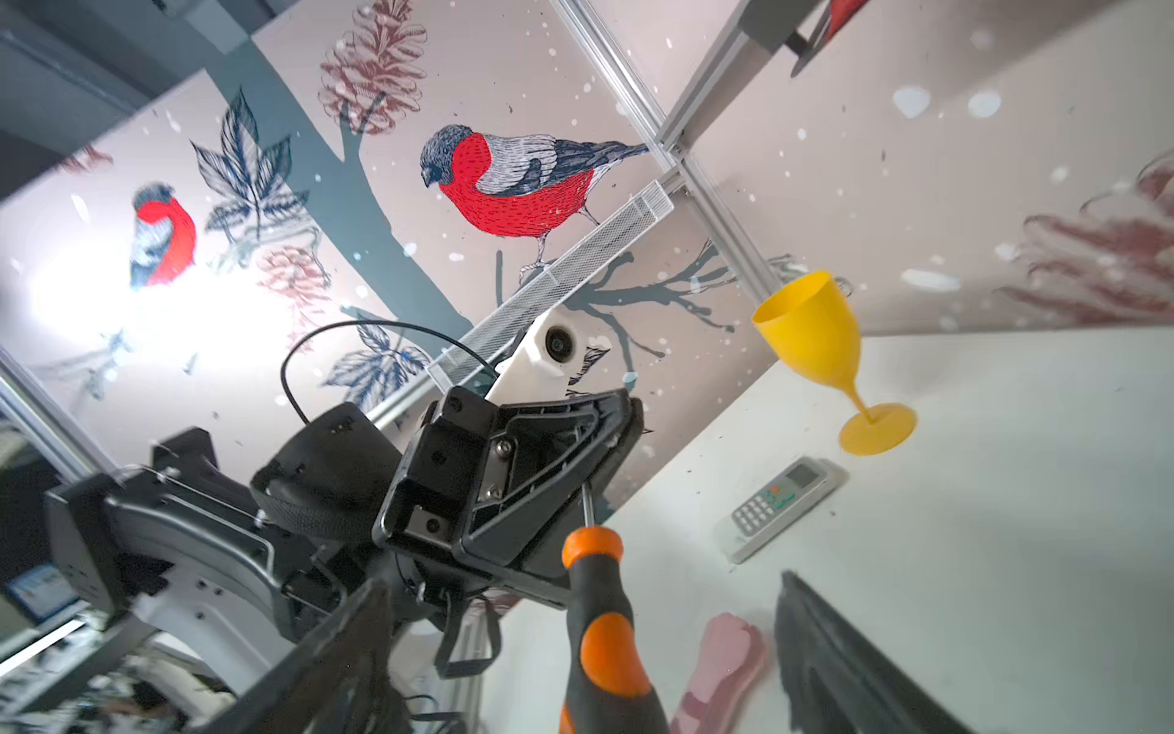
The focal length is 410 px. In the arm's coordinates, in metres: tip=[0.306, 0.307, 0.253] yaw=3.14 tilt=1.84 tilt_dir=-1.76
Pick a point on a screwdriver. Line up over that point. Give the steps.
Screwdriver: pixel (613, 704)
Spot straight below the gripper: (631, 667)
Error right in the picture ≈ -0.006 m
Error up in the picture ≈ -0.006 m
Picture right, in the arm's axes = (cos(yaw), sin(yaw)) = (cos(3.14), sin(3.14)) = (-1.000, 0.002)
Picture up, in the arm's axes = (-sin(yaw), cos(yaw)) = (-0.002, -1.000)
Move = error right * picture right + error up * picture up = -0.006 * (-1.000, 0.002) + (-0.006) * (-0.002, -1.000) = (0.006, 0.006) m
Target = tip + move = (0.306, 0.307) + (0.006, 0.006) = (0.312, 0.313) m
Length of the move = sqrt(0.006^2 + 0.006^2) = 0.008 m
Lined up before moving (within 0.02 m)? 0.008 < 0.02, so yes
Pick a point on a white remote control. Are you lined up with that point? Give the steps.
White remote control: pixel (780, 503)
Spot straight below the gripper: (631, 667)
Error right in the picture ≈ 0.095 m
Error up in the picture ≈ 0.313 m
Picture right, in the arm's axes = (cos(yaw), sin(yaw)) = (cos(3.14), sin(3.14)) = (-1.000, 0.002)
Picture up, in the arm's axes = (-sin(yaw), cos(yaw)) = (-0.002, -1.000)
Move = error right * picture right + error up * picture up = 0.095 * (-1.000, 0.002) + 0.313 * (-0.002, -1.000) = (-0.096, -0.313) m
Target = tip + move = (0.306, 0.307) + (-0.096, -0.313) = (0.210, -0.006) m
Length of the move = sqrt((-0.096)^2 + (-0.313)^2) = 0.327 m
Lined up (within 0.02 m)? 0.327 >= 0.02, so no
